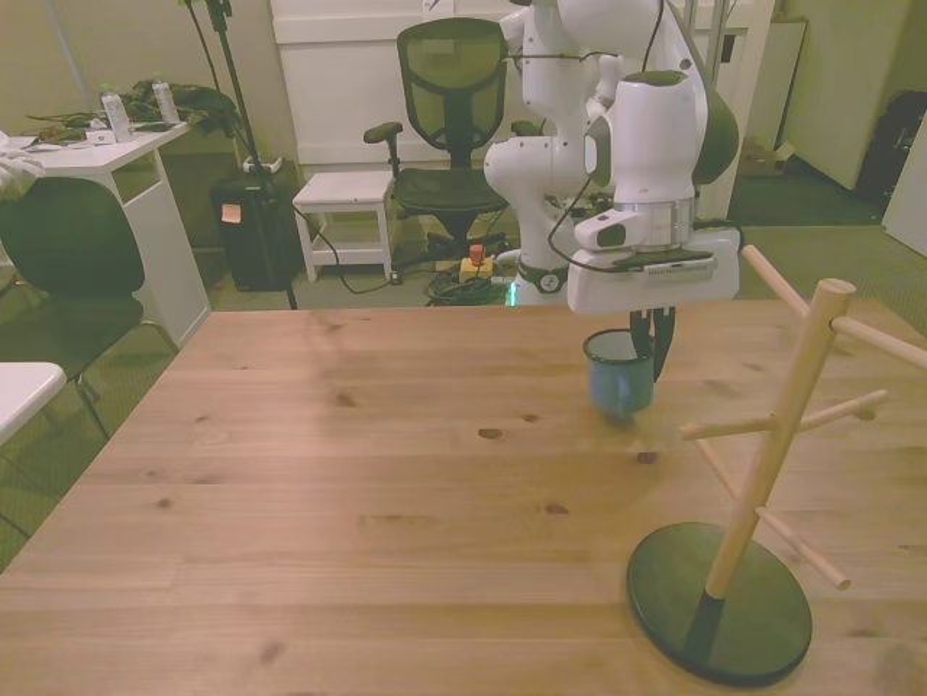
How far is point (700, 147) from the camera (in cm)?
66.8
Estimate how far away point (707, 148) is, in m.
0.669
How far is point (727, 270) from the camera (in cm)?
65.9
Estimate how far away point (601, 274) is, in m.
0.654
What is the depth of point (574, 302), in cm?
66.0
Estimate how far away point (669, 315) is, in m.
0.680
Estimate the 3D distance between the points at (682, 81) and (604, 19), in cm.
21.7
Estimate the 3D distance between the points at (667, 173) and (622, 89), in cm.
10.3
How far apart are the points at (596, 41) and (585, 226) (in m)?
0.292
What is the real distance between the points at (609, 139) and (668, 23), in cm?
21.2
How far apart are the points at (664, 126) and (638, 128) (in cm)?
2.5
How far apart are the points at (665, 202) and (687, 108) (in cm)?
9.4
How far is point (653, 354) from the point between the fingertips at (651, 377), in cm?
3.3
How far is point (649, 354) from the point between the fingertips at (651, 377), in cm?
3.8
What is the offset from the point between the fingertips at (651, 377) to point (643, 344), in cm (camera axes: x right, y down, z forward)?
-1.8, -4.2, -2.7
